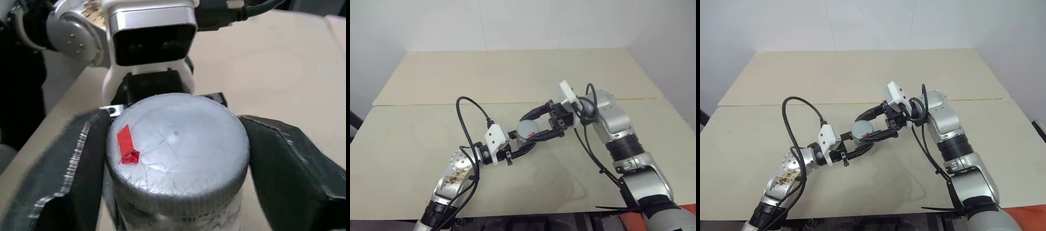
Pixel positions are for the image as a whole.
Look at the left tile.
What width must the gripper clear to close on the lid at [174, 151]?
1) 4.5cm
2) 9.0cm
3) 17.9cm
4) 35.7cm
1) 4.5cm
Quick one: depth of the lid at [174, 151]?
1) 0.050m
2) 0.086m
2) 0.086m
